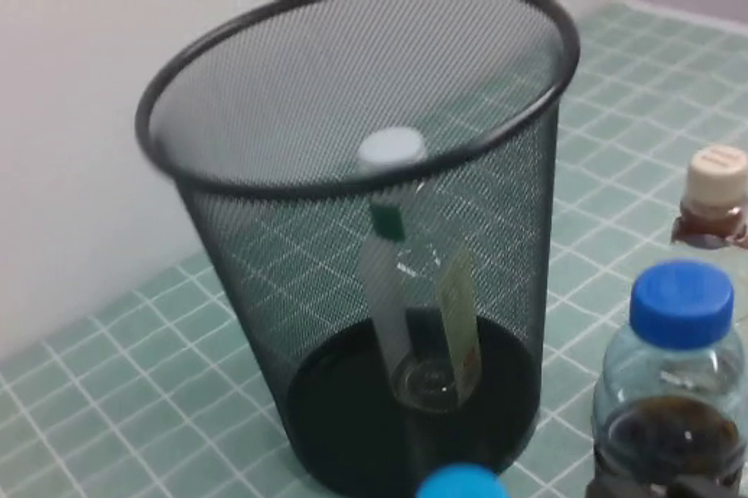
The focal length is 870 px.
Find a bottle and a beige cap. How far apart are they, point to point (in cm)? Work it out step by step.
Bottle: pixel (675, 403), depth ≈ 38.5 cm
Beige cap: pixel (716, 173), depth ≈ 48.1 cm
Difference across the image ≈ 13.6 cm
Depth difference = 48.1 - 38.5 = 9.6 cm
Straight-line distance = √(difference across the image² + depth difference²) = √(13.6² + 9.6²) = 16.6 cm
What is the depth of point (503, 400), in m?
0.52
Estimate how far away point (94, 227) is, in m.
0.74
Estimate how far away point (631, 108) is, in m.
0.81
